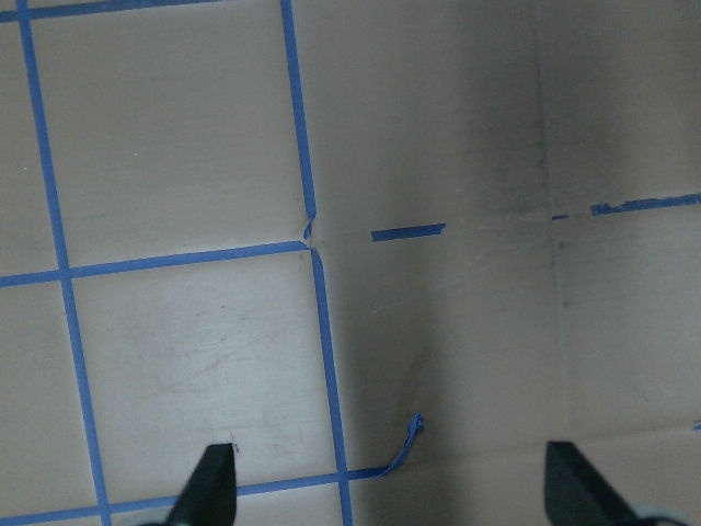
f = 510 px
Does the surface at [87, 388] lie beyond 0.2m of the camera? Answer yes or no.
yes
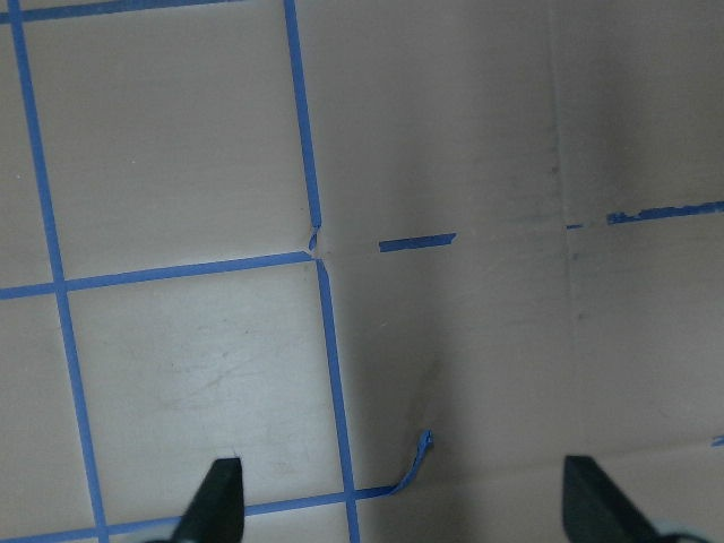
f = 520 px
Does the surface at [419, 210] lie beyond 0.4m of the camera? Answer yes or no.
yes
